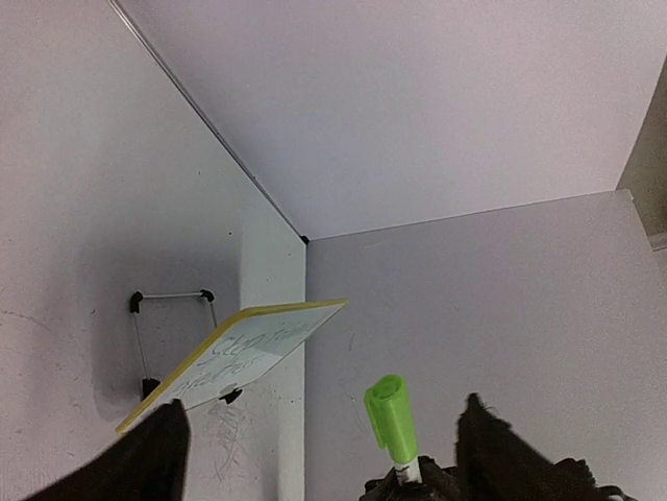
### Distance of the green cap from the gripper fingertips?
About 2.6 cm

